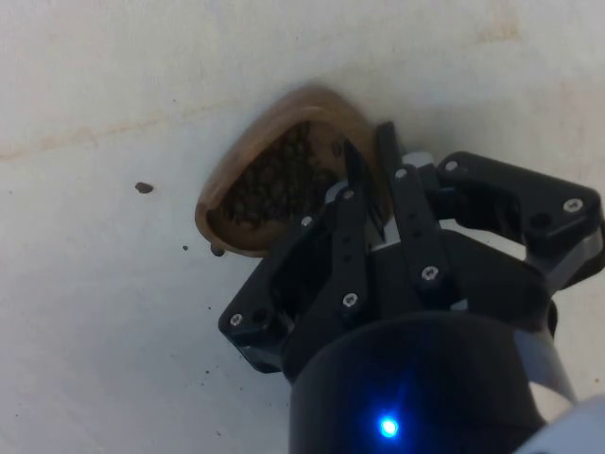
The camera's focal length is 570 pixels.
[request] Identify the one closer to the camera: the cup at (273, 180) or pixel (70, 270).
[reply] cup at (273, 180)
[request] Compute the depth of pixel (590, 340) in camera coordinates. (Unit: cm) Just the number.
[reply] 32.1
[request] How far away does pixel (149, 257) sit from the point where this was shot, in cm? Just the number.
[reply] 33.0
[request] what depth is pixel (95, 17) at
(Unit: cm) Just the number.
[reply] 24.7
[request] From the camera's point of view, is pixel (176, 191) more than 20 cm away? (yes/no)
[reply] yes
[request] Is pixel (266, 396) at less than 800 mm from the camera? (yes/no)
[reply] yes
